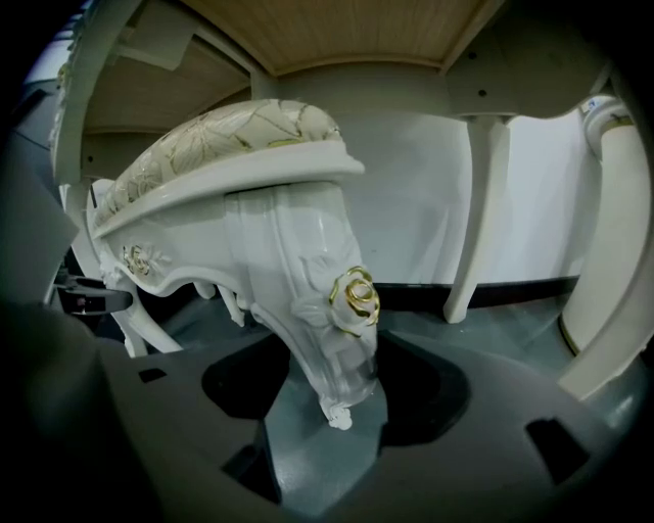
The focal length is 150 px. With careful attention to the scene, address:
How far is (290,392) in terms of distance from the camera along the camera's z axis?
0.273 meters

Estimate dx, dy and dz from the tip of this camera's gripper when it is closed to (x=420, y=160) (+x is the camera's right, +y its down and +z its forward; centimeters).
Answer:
(22.5, -28.8, 20.0)

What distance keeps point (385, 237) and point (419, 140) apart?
0.262 m

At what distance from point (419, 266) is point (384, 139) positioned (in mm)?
354

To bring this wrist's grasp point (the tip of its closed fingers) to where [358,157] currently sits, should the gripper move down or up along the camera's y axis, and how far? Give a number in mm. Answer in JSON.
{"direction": "up", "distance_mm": 294}

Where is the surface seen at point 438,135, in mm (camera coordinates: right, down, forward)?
(262, -296, 267)

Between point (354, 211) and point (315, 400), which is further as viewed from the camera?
point (354, 211)

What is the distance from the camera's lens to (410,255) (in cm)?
41.4

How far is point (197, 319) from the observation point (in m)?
0.455

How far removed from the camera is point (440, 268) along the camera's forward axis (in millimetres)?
411

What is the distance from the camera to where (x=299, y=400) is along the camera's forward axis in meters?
0.257

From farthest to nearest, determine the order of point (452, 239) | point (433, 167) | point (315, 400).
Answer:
point (452, 239)
point (433, 167)
point (315, 400)

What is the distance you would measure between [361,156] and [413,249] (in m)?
0.282

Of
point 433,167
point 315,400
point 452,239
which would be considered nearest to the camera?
point 315,400

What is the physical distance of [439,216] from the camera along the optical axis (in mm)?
352

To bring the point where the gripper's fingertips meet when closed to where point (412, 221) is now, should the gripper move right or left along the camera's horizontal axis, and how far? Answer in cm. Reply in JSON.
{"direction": "right", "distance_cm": 22.2}

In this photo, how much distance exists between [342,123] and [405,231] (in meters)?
0.314

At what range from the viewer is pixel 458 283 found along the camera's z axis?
0.337 m

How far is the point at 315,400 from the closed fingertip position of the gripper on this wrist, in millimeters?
292

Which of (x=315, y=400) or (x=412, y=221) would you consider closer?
(x=315, y=400)

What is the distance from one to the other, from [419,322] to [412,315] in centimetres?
3.4

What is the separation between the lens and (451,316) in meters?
0.379

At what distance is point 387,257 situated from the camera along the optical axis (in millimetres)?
428

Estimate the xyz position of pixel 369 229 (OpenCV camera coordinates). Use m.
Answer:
(0.105, -0.077, 0.405)

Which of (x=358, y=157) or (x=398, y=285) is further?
(x=398, y=285)

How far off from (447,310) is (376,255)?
28.4 cm

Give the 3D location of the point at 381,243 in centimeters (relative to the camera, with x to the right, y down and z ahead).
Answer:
(14.2, -4.0, 41.4)
